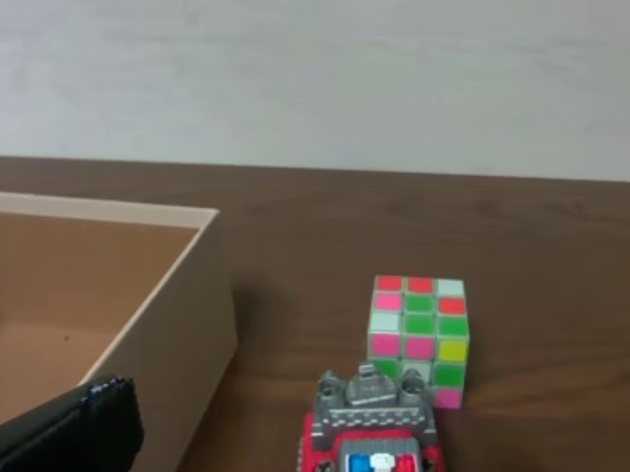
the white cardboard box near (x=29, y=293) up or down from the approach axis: down
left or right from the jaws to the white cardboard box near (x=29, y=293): left
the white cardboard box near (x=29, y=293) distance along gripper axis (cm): 23
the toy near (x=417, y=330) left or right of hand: right
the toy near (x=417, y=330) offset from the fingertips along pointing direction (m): 0.18
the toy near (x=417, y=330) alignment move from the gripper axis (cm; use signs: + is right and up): (1, -10)
